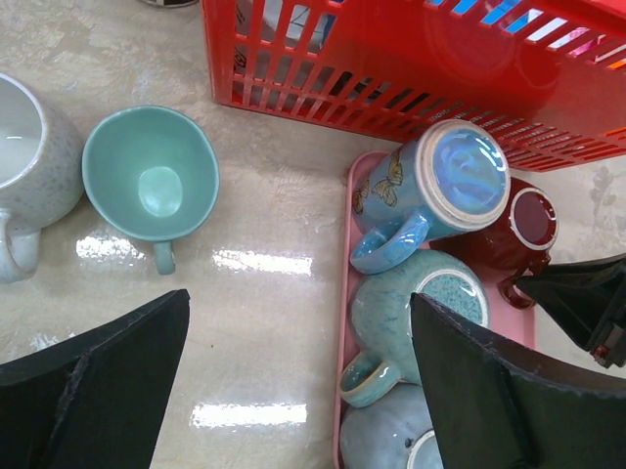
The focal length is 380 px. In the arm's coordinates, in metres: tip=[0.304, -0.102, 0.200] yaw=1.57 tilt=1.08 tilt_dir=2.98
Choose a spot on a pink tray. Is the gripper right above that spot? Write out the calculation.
Pink tray: pixel (514, 322)
Going straight down, the gripper lands at: (240, 310)
Offset right in the picture ≈ 0.287 m
Offset up in the picture ≈ -0.011 m
Picture right, in the arm's axes = (cos(yaw), sin(yaw)) = (cos(1.57), sin(1.57)) = (0.001, 1.000)
Picture up, in the arm's axes = (-sin(yaw), cos(yaw)) = (-1.000, 0.001)
Move = offset right · picture right + offset up · picture up = 0.287 · (0.001, 1.000) + (-0.011) · (-1.000, 0.001) = (0.011, 0.287) m
Target = tip + move = (0.304, -0.102) + (0.011, 0.287) = (0.315, 0.185) m
Distance to move = √(0.011² + 0.287²) = 0.287 m
Lined up (within 0.02 m)? 0.287 ≥ 0.02, so no
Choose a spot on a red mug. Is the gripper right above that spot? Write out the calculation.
Red mug: pixel (514, 244)
Going straight down, the gripper lands at: (240, 310)
Offset right in the picture ≈ 0.218 m
Offset up in the picture ≈ 0.056 m
Picture right, in the arm's axes = (cos(yaw), sin(yaw)) = (cos(1.57), sin(1.57)) = (0.001, 1.000)
Picture up, in the arm's axes = (-sin(yaw), cos(yaw)) = (-1.000, 0.001)
Move = offset right · picture right + offset up · picture up = 0.218 · (0.001, 1.000) + 0.056 · (-1.000, 0.001) = (-0.056, 0.218) m
Target = tip + move = (0.304, -0.102) + (-0.056, 0.218) = (0.248, 0.116) m
Distance to move = √((-0.056)² + 0.218²) = 0.225 m
Lined up (within 0.02 m)? 0.225 ≥ 0.02, so no
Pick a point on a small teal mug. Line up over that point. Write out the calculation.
Small teal mug: pixel (151, 171)
Going straight down, the gripper lands at: (240, 310)
Offset right in the picture ≈ -0.078 m
Offset up in the picture ≈ 0.109 m
Picture right, in the arm's axes = (cos(yaw), sin(yaw)) = (cos(1.57), sin(1.57)) = (0.001, 1.000)
Picture up, in the arm's axes = (-sin(yaw), cos(yaw)) = (-1.000, 0.001)
Move = offset right · picture right + offset up · picture up = -0.078 · (0.001, 1.000) + 0.109 · (-1.000, 0.001) = (-0.109, -0.078) m
Target = tip + move = (0.304, -0.102) + (-0.109, -0.078) = (0.195, -0.180) m
Distance to move = √((-0.109)² + (-0.078)²) = 0.134 m
Already lined up (within 0.02 m)? 0.134 ≥ 0.02, so no
